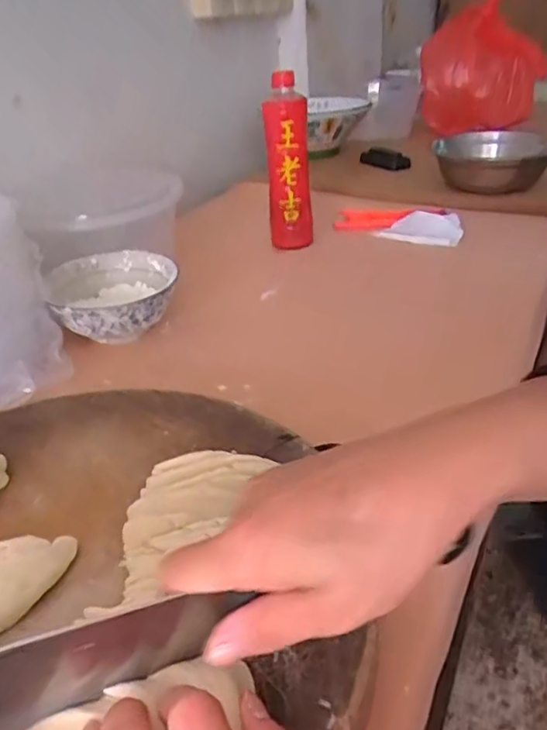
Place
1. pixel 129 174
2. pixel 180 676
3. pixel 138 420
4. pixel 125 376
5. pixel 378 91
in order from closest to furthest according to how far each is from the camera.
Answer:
pixel 180 676, pixel 138 420, pixel 125 376, pixel 129 174, pixel 378 91

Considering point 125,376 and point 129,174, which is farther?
point 129,174

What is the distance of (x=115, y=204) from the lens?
0.856 metres

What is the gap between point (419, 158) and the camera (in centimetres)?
109.7

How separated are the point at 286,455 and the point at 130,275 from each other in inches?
15.23

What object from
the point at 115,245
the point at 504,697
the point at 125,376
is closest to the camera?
the point at 125,376

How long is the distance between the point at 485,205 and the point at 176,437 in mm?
720

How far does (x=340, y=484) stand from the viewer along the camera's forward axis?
214 mm

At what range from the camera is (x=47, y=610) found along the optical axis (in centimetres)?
31.0

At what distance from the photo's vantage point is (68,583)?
12.81 inches

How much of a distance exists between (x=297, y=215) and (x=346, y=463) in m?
0.656

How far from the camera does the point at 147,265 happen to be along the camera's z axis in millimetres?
696

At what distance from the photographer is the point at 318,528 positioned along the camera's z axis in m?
0.203

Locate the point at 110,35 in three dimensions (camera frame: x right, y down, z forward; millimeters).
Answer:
(-292, -589, 1047)

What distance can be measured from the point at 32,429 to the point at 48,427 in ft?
0.038

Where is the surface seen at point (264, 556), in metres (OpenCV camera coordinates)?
(-0.003, 0.067, 0.204)

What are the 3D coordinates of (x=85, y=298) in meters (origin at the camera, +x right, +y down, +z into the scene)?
(-0.219, -0.077, 0.681)

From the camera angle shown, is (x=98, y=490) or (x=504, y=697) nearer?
(x=98, y=490)

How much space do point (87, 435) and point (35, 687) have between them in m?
0.206

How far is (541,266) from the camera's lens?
34.48 inches

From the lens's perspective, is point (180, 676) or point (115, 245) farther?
point (115, 245)

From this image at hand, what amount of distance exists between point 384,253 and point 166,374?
40.1 cm

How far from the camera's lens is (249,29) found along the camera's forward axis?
103.0cm
